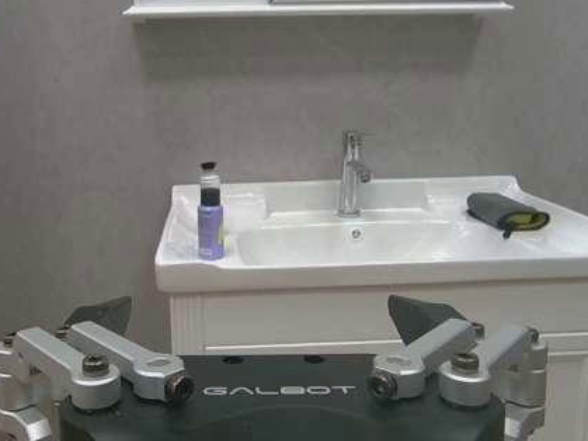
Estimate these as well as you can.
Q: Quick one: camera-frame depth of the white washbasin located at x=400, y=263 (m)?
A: 0.816 m
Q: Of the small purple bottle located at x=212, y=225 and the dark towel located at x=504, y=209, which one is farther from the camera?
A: the dark towel
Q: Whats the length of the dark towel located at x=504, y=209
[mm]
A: 150 mm
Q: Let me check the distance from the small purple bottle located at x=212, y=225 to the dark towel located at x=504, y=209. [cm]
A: 59.5 cm
